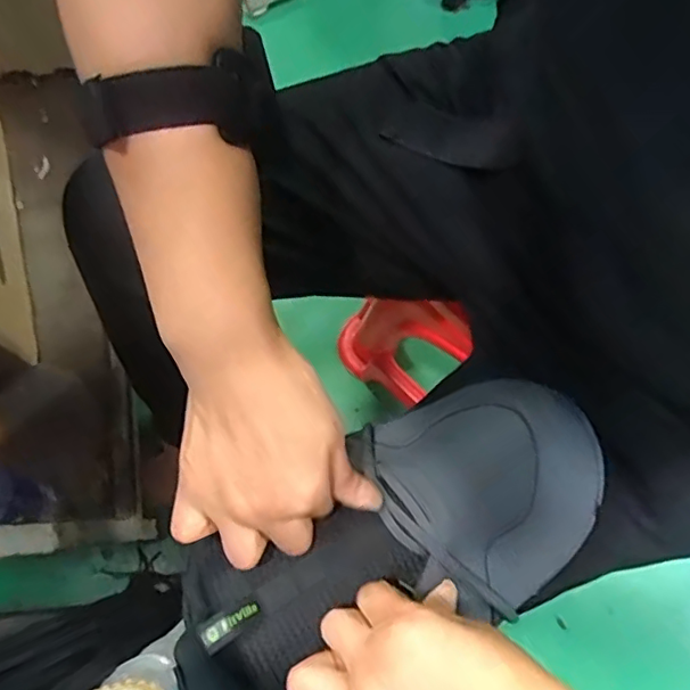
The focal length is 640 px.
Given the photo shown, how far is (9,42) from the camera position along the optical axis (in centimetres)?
79.8

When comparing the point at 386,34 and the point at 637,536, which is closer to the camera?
the point at 637,536

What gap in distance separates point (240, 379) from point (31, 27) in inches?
28.89

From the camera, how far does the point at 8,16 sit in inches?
30.16

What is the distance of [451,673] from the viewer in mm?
264

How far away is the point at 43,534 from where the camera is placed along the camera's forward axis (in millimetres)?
482

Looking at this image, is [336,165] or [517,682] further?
[336,165]

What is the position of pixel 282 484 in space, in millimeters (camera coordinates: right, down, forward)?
(-29, 67, 302)

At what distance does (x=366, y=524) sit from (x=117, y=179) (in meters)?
0.22

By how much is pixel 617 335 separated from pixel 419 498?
5.99 inches

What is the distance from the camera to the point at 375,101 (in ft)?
1.55

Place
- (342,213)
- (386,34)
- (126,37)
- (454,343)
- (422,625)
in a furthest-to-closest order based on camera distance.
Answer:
(386,34), (454,343), (342,213), (422,625), (126,37)

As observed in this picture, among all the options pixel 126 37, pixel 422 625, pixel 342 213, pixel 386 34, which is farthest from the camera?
pixel 386 34

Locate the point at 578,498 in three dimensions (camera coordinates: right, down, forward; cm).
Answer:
(13.0, 8.6, 35.5)

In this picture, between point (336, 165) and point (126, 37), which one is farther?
point (336, 165)

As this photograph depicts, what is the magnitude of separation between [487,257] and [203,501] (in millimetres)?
245

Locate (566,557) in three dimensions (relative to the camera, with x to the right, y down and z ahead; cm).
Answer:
(12.8, 12.4, 36.8)

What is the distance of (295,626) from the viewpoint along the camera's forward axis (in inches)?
13.52

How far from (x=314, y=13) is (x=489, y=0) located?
29.4cm

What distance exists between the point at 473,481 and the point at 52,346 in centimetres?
60.8

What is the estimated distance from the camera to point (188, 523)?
32.5 cm

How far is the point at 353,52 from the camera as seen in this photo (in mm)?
1024

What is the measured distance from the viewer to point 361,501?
341 mm
